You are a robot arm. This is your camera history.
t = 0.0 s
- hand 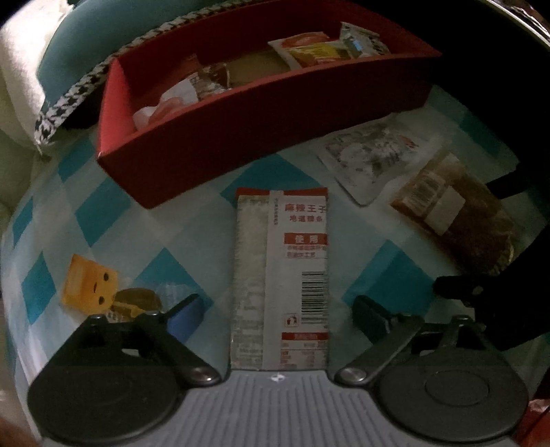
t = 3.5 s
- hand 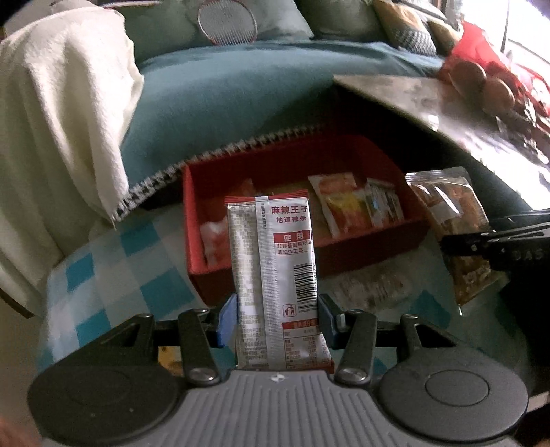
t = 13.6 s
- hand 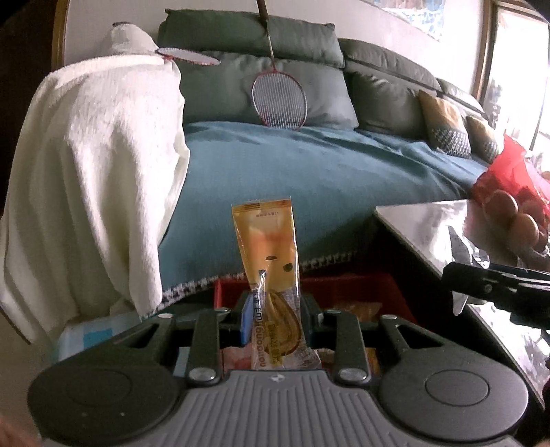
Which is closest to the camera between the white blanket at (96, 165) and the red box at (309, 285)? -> The white blanket.
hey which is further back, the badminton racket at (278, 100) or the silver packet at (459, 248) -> The badminton racket.
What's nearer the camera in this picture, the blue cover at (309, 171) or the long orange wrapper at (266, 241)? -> The long orange wrapper.
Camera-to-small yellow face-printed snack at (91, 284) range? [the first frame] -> About 149 mm.
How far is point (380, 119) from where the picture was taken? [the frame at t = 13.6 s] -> About 1016 mm.
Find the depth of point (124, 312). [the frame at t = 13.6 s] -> About 349 mm.
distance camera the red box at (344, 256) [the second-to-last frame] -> About 262 mm.
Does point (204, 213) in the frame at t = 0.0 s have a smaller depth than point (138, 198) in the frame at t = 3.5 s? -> Yes.
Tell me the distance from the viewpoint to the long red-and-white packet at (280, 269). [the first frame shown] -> About 149 mm.
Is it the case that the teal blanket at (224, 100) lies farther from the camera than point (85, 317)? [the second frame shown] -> Yes.
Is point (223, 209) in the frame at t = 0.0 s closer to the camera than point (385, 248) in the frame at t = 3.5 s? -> Yes.
